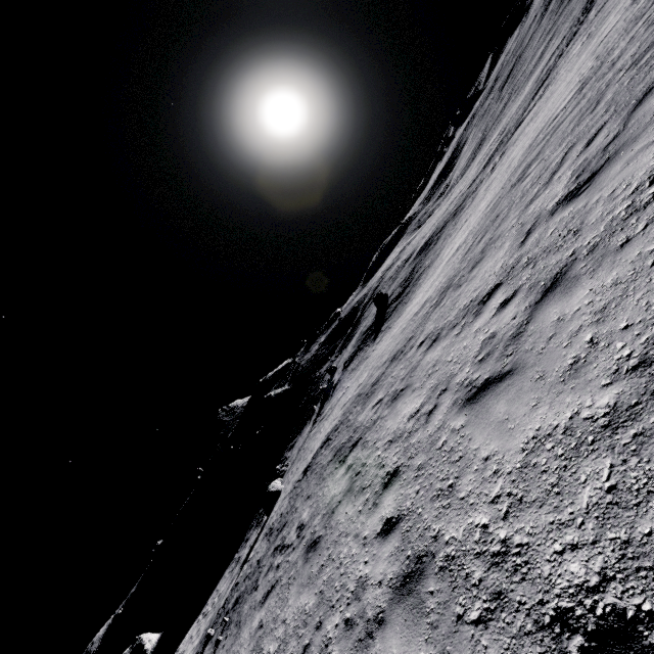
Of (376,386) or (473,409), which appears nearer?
(473,409)

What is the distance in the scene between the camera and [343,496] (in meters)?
7.66

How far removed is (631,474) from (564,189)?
6.16 meters

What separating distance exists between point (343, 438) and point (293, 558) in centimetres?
417

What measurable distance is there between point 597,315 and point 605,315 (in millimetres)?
110

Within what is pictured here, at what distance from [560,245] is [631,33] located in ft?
29.6

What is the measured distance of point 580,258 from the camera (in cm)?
429

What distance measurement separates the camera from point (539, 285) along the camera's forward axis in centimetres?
492

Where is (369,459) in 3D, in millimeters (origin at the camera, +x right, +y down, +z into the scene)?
(977, 3049, 7535)

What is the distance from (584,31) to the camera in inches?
727

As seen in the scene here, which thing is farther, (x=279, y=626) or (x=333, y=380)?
(x=333, y=380)

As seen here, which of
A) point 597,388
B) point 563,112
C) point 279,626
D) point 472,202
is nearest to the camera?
point 597,388

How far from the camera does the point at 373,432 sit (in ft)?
28.3

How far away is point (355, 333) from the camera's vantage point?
128ft

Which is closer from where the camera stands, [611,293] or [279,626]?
[611,293]

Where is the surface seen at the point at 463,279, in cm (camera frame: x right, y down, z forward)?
(403, -140, 966)

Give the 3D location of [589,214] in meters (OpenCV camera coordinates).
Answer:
(3.86, -1.66, 4.82)

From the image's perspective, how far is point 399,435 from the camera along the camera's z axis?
6.65 metres

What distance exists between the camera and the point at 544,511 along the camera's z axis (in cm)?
258

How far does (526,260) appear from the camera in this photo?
6.00 meters

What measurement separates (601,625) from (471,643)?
1075 mm

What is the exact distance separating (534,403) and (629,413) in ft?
3.42

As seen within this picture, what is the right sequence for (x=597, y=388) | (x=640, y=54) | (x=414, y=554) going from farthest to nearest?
(x=640, y=54)
(x=414, y=554)
(x=597, y=388)
